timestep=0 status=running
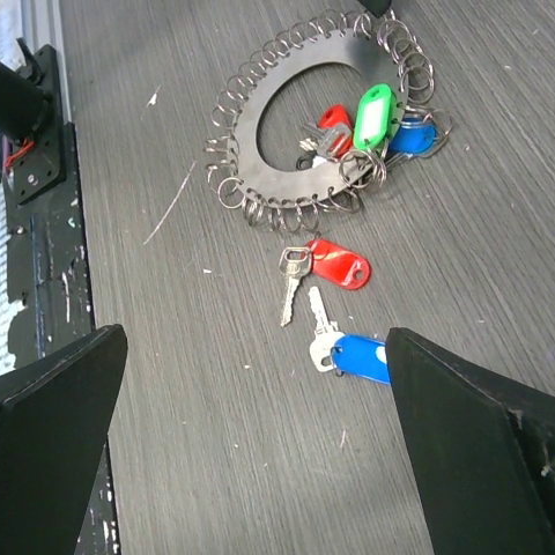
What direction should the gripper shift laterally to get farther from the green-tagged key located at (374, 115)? left
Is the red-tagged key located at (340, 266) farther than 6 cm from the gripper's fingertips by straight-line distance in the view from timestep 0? yes
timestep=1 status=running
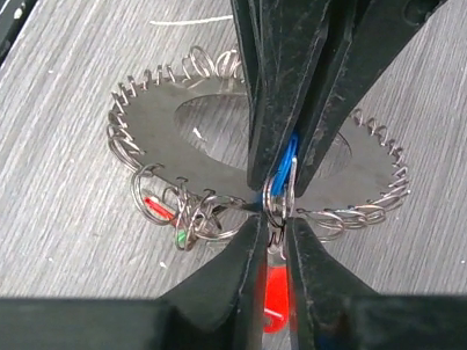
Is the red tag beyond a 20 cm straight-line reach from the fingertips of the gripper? no
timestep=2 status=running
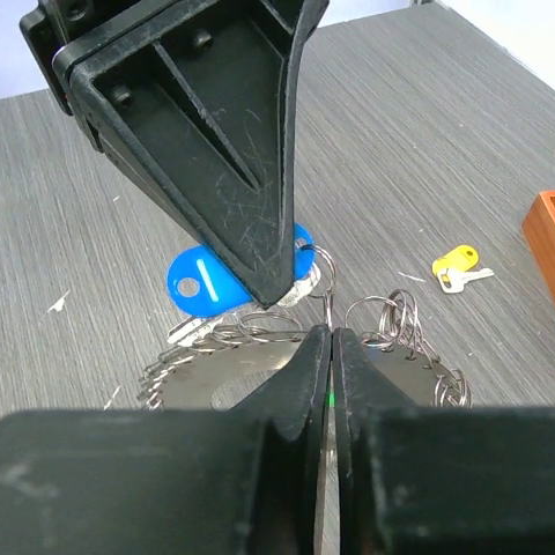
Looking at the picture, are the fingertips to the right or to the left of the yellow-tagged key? left
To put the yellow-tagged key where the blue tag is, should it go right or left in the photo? left
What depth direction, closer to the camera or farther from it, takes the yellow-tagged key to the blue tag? closer
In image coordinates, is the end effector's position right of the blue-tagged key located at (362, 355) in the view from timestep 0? no
